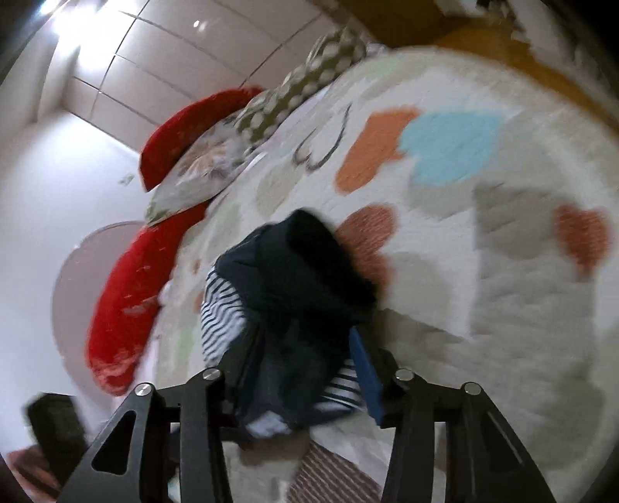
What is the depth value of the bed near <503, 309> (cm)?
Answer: 8.3 centimeters
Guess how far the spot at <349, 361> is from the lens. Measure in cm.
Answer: 12.2 centimeters
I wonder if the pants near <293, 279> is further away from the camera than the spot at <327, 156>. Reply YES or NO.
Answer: NO
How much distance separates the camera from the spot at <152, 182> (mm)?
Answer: 650 millimeters
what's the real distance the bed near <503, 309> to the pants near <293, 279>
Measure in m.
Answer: 0.112 meters
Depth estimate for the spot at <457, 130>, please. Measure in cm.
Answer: 13.3 centimeters
